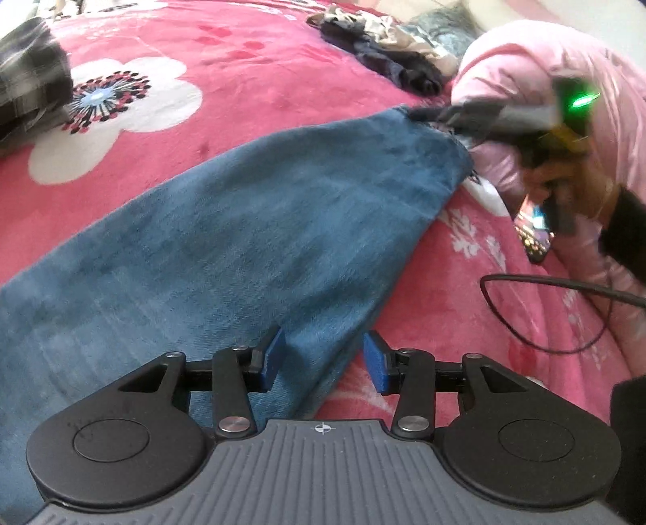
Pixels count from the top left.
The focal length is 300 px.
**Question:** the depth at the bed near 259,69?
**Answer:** The depth is 34.1 centimetres.

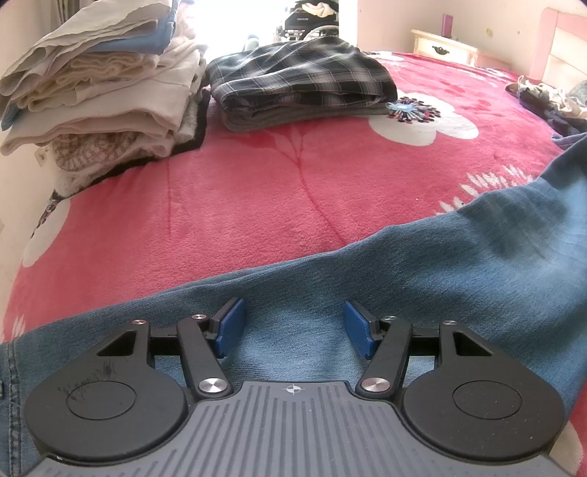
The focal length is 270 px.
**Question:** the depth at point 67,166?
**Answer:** The depth is 24.9 centimetres.

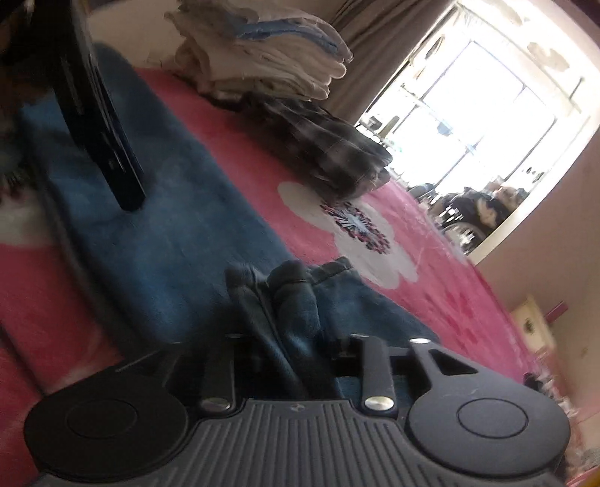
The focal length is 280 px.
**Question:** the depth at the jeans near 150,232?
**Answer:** The depth is 16.2 centimetres.

